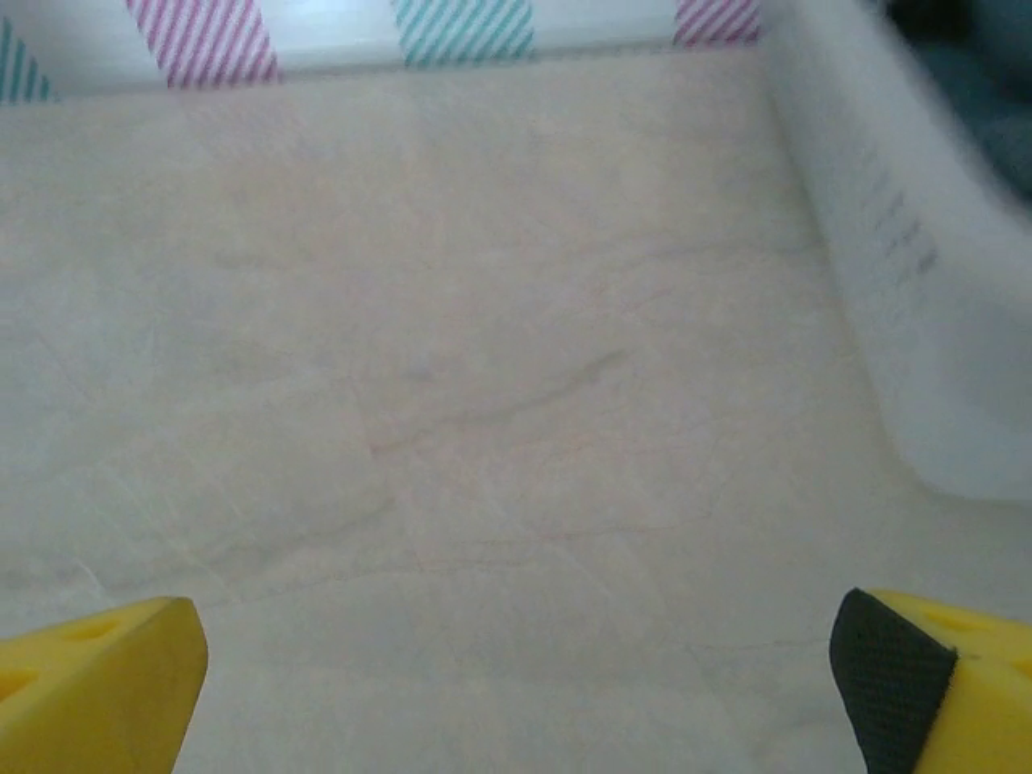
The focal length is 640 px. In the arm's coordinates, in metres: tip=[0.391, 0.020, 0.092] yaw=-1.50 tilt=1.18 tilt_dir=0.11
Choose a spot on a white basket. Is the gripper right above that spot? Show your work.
White basket: pixel (921, 276)
Where the gripper would land: (549, 748)
Error right in the picture ~ 0.090 m
Error up in the picture ~ 0.076 m
Picture right, in the arm's axes = (cos(yaw), sin(yaw)) = (cos(-1.50), sin(-1.50)) = (0.071, -0.997)
Picture up, in the arm's axes = (-sin(yaw), cos(yaw)) = (0.997, 0.071)
Move = error right * picture right + error up * picture up = 0.090 * (0.071, -0.997) + 0.076 * (0.997, 0.071) = (0.082, -0.084) m
New position = tip + move = (0.391, 0.020) + (0.082, -0.084) = (0.473, -0.064) m
Distance to move = sqrt(0.082**2 + (-0.084)**2) = 0.117 m
Lined up (within 0.02 m)? 0.117 >= 0.02, so no
